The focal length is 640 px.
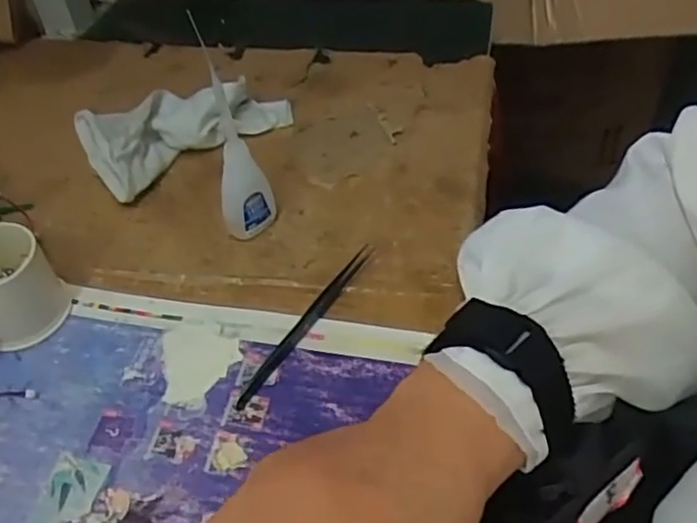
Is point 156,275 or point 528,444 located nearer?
point 528,444

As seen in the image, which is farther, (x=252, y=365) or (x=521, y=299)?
(x=252, y=365)

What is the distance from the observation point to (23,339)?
1.138ft

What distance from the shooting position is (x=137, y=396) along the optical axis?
12.78 inches

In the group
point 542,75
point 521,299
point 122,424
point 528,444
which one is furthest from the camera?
point 542,75

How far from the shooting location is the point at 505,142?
1.409 m

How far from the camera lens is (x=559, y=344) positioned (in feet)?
0.902

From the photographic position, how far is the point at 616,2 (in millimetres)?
1103

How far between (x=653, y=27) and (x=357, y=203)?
2.822 feet

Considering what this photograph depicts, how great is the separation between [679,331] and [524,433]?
100 millimetres

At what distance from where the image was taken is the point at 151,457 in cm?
30.2

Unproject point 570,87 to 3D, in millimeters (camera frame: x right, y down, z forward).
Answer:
(460, -361, 1360)

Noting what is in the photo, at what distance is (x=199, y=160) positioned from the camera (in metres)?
0.468

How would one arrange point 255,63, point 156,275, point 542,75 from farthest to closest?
1. point 542,75
2. point 255,63
3. point 156,275

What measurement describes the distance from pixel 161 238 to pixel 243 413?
0.483 ft

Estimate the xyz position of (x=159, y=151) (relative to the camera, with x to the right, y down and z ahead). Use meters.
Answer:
(-0.140, -0.082, 0.463)

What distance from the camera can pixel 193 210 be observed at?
43.1 centimetres

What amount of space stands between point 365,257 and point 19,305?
0.199 meters

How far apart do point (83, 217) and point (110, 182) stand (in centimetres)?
3.0

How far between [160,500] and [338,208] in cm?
21.3

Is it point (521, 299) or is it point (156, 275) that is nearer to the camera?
point (521, 299)

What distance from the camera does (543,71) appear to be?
131.5 centimetres

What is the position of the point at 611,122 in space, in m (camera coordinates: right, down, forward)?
(0.574, -0.305, 1.434)
